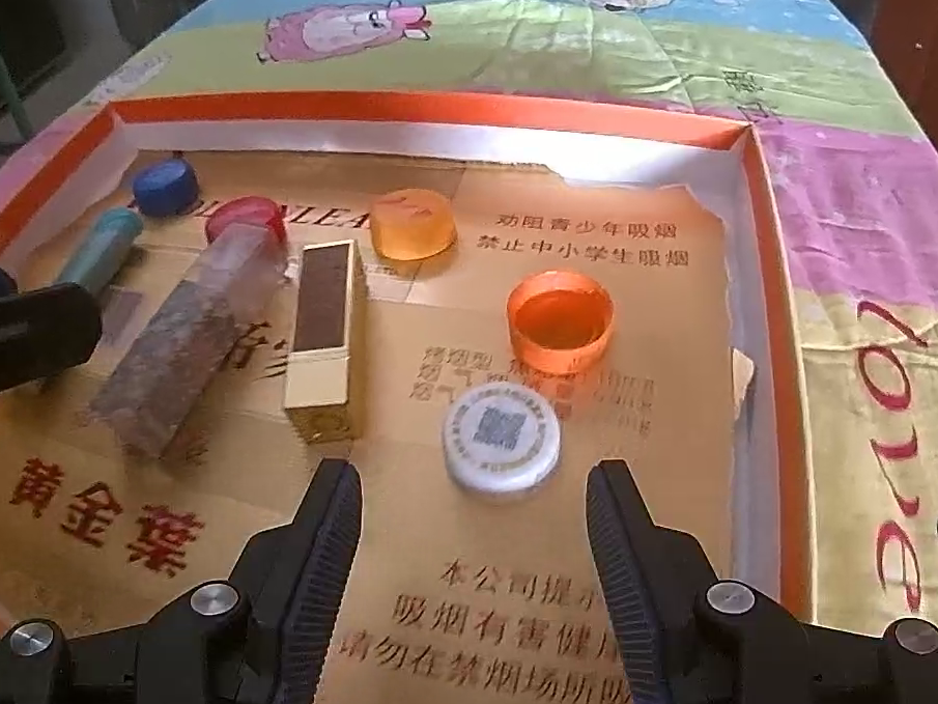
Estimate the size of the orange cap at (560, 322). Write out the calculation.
Actual span ≈ 3.0 cm
Opposite edges: (509, 322), (614, 322)
Span in the image = 614 − 509 = 105 px
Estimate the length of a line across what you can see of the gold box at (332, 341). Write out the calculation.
Actual span ≈ 1.9 cm
Opposite edges: (293, 341), (361, 342)
Span in the image = √((361 − 293)² + (342 − 341)²) = 68 px
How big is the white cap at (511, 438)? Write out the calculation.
Actual span ≈ 2.9 cm
Opposite edges: (443, 438), (559, 438)
Span in the image = 559 − 443 = 116 px
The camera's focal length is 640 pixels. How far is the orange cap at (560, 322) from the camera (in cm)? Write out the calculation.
Depth = focal length × actual span / span in the image = 640 × 3.0 / 105 = 18.3 cm
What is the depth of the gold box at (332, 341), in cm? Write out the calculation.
Depth = focal length × actual span / span in the image = 640 × 1.9 / 68 = 17.9 cm
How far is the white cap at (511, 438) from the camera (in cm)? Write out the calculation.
Depth = focal length × actual span / span in the image = 640 × 2.9 / 116 = 16.0 cm
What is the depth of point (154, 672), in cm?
6.0
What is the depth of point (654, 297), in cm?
19.9
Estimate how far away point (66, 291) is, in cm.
12.2
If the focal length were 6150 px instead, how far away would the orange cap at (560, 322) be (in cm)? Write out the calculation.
Depth = focal length × actual span / span in the image = 6150 × 3.0 / 105 = 175.7 cm
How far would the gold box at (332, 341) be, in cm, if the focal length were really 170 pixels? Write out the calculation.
Depth = focal length × actual span / span in the image = 170 × 1.9 / 68 = 4.8 cm
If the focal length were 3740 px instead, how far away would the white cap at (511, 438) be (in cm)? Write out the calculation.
Depth = focal length × actual span / span in the image = 3740 × 2.9 / 116 = 93.5 cm
